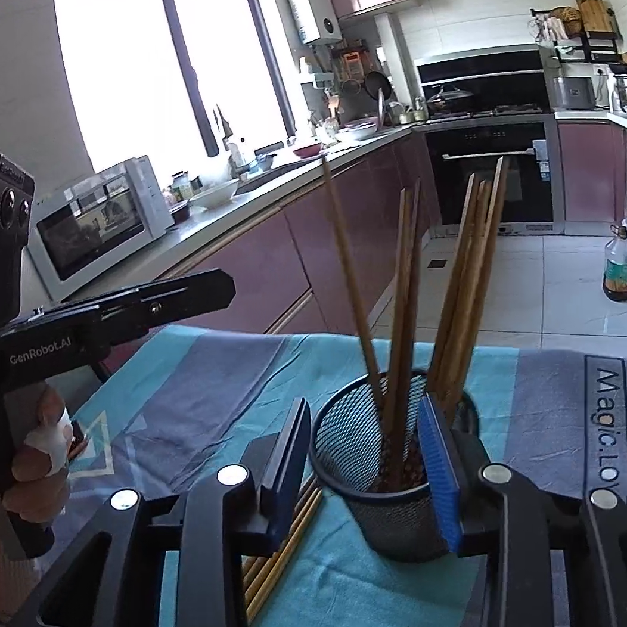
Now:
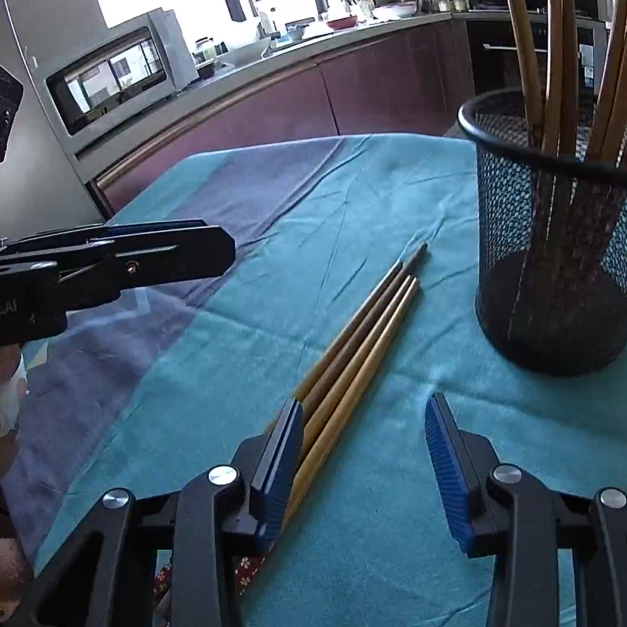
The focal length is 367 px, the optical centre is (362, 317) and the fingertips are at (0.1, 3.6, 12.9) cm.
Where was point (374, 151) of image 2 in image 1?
[307, 354]
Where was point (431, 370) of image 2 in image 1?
[325, 557]
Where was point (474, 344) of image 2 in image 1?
[353, 540]
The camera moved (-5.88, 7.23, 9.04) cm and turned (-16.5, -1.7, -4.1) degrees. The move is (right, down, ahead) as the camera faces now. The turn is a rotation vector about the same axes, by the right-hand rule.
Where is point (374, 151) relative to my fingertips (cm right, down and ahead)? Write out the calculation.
Same point in image 1: (307, 354)
Lens distortion: too large to triangulate
Depth by eye ≈ 30.8 cm
Right of the camera ≈ 1.1 cm
Down from the camera ≈ -15.0 cm
From the fingertips = (right, down, depth) − fingertips = (1.1, -15.0, 30.8) − (0.1, 3.6, 12.9) = (1.0, -18.6, 17.9) cm
Between the fingers? no
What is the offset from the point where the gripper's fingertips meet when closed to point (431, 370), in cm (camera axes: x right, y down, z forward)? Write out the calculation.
Same point in image 1: (325, 557)
Lens distortion: too large to triangulate
Depth by eye ≈ 15.8 cm
Right of the camera = (x − centre x) × depth / focal length = (431 − 362) × 15.8 / 367 = 3.0 cm
Down from the camera = (y − centre y) × depth / focal length = (370 − 317) × 15.8 / 367 = 2.3 cm
From the fingertips = (right, down, depth) − fingertips = (3.0, 2.3, 15.8) − (0.1, 3.6, 12.9) = (2.9, -1.3, 2.9) cm
Between the fingers? no
